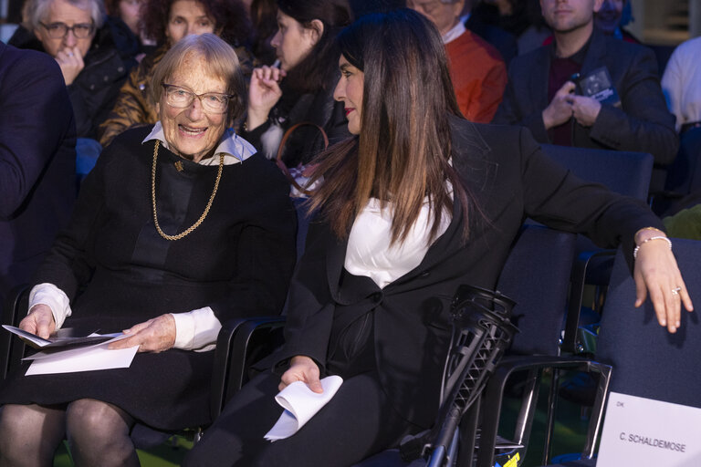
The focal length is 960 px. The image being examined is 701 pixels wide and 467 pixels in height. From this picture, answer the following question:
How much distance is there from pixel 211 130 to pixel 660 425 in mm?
1711

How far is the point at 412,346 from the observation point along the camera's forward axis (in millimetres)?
2537

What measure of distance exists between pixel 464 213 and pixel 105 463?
1193 mm

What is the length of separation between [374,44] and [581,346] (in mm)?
1369

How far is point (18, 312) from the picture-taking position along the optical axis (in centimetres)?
304

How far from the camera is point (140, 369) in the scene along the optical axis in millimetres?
2762

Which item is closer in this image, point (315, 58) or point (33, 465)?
point (33, 465)

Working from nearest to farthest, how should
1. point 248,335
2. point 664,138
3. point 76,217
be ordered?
point 248,335 → point 76,217 → point 664,138

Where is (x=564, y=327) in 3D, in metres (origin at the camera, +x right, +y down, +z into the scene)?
(0.77, 0.34, 3.42)

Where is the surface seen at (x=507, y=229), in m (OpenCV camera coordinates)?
(0.44, -0.01, 2.67)

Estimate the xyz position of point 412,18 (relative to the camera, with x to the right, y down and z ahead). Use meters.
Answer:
(0.17, -0.59, 2.63)

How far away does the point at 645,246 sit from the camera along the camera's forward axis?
2.38m

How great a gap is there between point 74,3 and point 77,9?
0.04 metres

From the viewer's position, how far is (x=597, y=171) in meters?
3.79

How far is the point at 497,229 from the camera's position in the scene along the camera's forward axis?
2654mm

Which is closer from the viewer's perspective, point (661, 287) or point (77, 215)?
point (661, 287)

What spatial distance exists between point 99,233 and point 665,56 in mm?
4130

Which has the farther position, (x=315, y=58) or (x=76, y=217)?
(x=315, y=58)

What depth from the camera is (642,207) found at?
2568 millimetres

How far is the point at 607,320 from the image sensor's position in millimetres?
2580

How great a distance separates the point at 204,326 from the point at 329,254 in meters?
0.49

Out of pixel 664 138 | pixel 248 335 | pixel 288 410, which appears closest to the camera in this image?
pixel 288 410

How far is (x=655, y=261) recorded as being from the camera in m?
2.35
